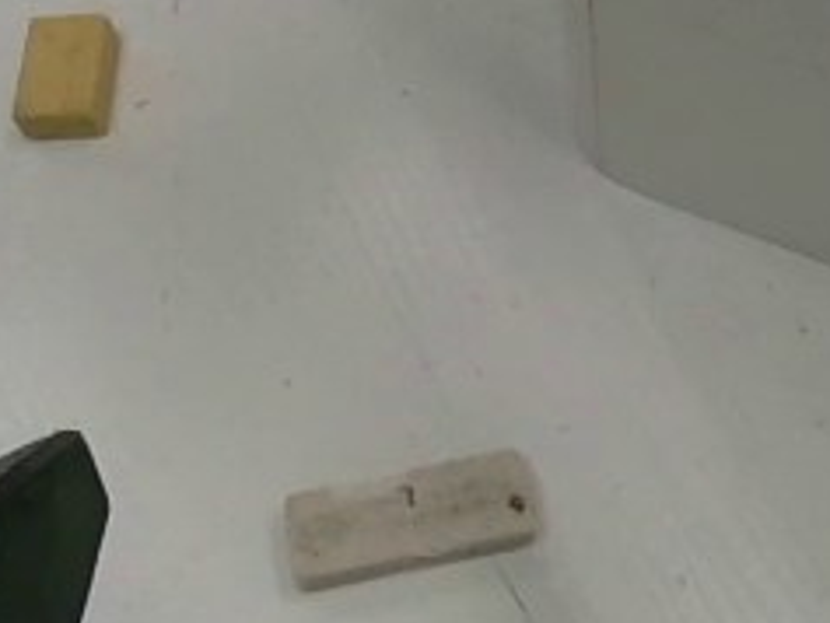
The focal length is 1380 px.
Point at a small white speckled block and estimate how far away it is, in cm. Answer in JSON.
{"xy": [478, 505], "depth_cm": 31.0}
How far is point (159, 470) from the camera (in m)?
0.325
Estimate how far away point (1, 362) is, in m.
0.340
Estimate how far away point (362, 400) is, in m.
0.329
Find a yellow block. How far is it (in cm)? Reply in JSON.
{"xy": [64, 96], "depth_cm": 36.0}
